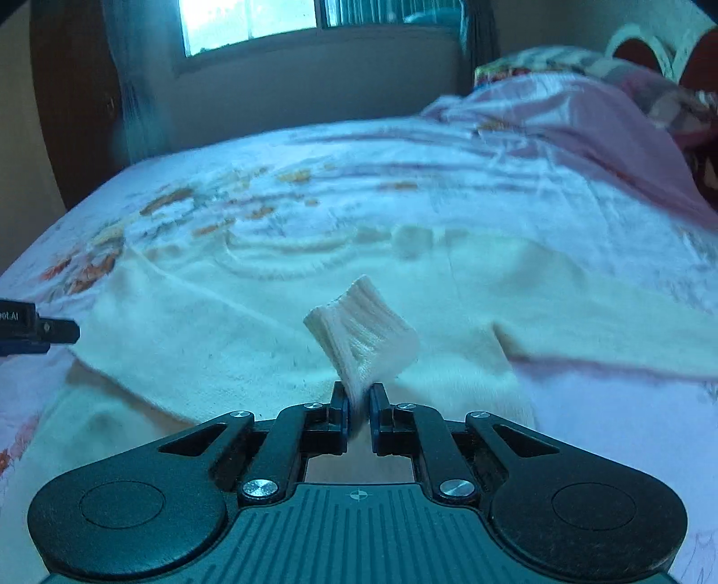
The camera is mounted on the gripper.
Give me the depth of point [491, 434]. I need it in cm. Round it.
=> 8
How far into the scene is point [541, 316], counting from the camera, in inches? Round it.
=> 9
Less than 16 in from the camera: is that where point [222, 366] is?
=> Yes.
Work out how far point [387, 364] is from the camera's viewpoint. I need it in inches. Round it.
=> 6
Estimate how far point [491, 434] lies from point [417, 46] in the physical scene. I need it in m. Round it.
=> 1.97
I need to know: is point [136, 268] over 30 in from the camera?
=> No.
